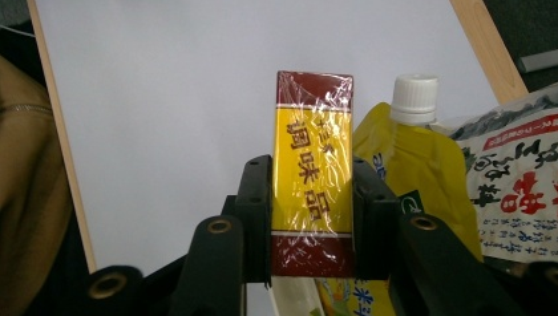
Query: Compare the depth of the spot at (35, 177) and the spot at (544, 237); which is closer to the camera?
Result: spot at (544, 237)
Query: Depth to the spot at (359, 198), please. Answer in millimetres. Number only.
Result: 81
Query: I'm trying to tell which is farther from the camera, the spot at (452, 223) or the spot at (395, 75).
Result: spot at (395, 75)
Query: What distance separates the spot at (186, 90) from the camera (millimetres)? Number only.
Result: 327
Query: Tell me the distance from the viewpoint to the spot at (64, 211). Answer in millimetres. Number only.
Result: 337
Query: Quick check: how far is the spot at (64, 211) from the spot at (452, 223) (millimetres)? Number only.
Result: 392
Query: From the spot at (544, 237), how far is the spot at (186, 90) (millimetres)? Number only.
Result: 323
